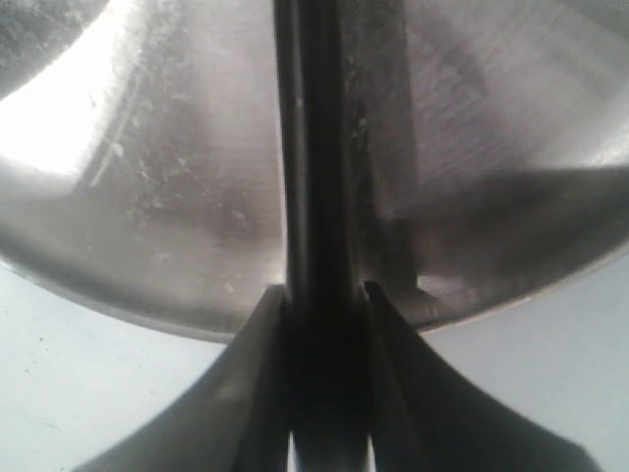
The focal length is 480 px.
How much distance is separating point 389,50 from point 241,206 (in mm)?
56

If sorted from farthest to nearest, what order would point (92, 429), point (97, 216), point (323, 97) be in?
point (92, 429) → point (97, 216) → point (323, 97)

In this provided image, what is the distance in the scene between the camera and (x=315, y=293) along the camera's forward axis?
105 millimetres

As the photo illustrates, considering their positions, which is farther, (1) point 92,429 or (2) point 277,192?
(1) point 92,429

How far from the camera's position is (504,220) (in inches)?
5.03

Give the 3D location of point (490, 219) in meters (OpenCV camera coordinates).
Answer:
(0.047, 0.002, 0.128)

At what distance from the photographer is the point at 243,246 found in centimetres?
13.8

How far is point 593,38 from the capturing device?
11.2cm

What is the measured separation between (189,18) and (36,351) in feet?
0.439

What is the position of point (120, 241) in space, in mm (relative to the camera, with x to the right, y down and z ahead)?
(-56, 8, 141)

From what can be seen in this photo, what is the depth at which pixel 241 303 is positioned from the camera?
0.465 ft

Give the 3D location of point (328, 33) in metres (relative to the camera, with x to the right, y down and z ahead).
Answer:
(0.003, -0.039, 0.107)

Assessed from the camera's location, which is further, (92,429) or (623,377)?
(92,429)

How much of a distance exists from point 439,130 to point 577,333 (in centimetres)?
7.3

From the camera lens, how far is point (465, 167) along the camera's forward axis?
0.413ft

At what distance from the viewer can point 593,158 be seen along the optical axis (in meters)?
0.120

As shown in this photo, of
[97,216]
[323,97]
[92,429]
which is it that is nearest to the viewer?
[323,97]

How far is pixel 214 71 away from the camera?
124 millimetres

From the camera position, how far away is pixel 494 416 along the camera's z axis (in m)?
0.066

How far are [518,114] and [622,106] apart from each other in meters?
0.023

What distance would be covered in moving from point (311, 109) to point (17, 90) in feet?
0.265

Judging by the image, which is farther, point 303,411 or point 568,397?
point 568,397
